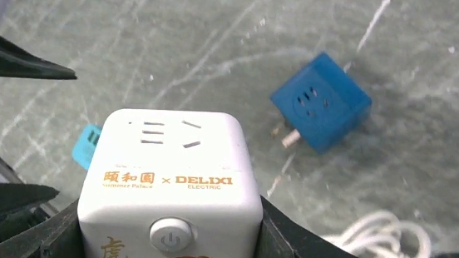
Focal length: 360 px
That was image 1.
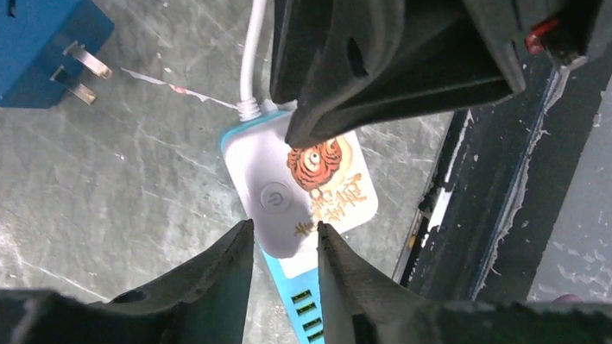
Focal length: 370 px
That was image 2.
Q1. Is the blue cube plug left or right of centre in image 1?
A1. Right

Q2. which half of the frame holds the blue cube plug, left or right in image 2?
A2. Left

